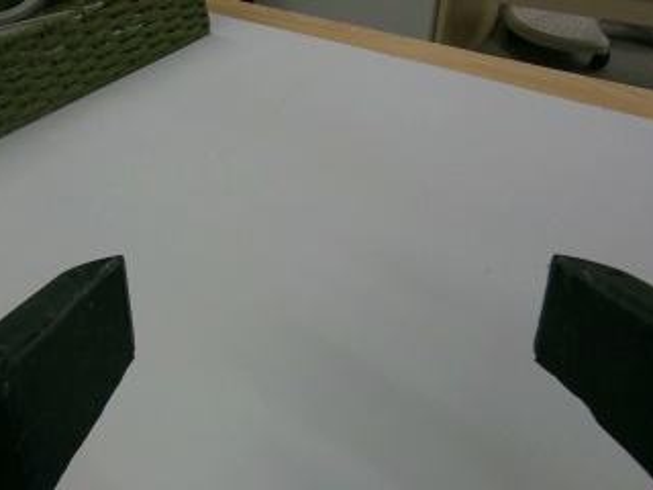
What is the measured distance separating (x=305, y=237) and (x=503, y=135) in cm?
18.6

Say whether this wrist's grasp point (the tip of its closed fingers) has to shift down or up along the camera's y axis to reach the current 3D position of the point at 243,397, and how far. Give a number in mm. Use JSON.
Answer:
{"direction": "down", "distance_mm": 67}

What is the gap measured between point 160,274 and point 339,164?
155mm

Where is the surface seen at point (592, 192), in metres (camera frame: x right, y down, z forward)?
(0.178, -0.035, 0.310)

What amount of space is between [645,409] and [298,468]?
0.498 feet

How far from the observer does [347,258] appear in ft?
0.90

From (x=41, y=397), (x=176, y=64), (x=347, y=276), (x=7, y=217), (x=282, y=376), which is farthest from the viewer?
(x=176, y=64)

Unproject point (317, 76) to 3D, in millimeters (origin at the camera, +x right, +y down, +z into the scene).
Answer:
(-10, -165, 436)

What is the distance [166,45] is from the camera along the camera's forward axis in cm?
47.6

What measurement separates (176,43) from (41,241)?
300mm

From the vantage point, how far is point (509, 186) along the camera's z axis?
316mm

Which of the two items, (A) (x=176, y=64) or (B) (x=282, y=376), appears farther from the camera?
(A) (x=176, y=64)

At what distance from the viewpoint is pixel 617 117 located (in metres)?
0.37

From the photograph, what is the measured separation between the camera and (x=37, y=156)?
1.171 ft

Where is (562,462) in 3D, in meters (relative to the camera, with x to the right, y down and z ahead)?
(0.099, 0.092, 0.194)

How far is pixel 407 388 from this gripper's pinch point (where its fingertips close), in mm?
127

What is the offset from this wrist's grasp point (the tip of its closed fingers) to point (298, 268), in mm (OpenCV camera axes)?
(-17, 8, 156)

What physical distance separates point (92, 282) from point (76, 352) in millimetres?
12

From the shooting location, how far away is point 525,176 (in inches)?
12.74

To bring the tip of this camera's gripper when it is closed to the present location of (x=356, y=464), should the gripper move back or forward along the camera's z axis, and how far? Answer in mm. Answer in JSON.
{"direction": "forward", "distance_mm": 80}

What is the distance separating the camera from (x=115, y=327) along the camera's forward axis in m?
0.08

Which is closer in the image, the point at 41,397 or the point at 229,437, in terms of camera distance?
the point at 41,397

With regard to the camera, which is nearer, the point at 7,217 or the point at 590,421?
the point at 590,421

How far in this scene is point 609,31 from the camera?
5.866ft

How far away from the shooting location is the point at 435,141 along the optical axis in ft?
1.17

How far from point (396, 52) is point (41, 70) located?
36.4 cm

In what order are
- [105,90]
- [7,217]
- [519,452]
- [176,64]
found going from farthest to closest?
[176,64], [105,90], [7,217], [519,452]
